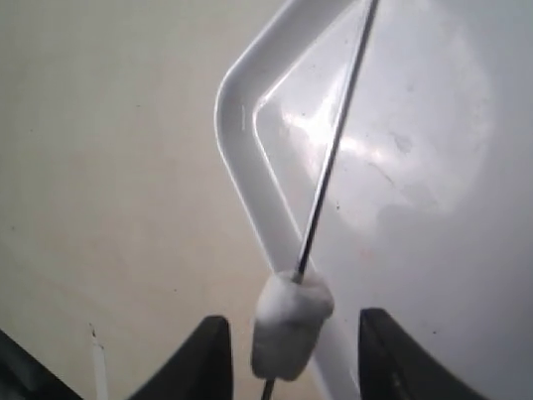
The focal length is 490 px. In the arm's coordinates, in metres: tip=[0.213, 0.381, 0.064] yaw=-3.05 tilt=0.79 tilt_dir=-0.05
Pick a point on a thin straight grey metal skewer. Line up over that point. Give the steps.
Thin straight grey metal skewer: at (353, 71)
Where the gripper would land: (441, 280)
Gap right in the image ≈ -0.044 m
Gap up in the image ≈ 0.069 m
Image right, in the arm's axes = (cos(yaw), sin(yaw)) = (cos(-3.05), sin(-3.05)) = (-0.996, -0.091)
Image up, in the arm's axes = (-sin(yaw), cos(yaw)) = (0.091, -0.996)
Move = gap right × image right + gap up × image up = -0.044 × (-0.996, -0.091) + 0.069 × (0.091, -0.996) = (0.050, -0.065) m
New position = tip + move = (0.213, 0.381) + (0.050, -0.065) = (0.263, 0.316) m
Distance to move = √(0.050² + (-0.065)²) = 0.082 m
Lined up before moving (within 0.02 m)? 0.082 ≥ 0.02, so no
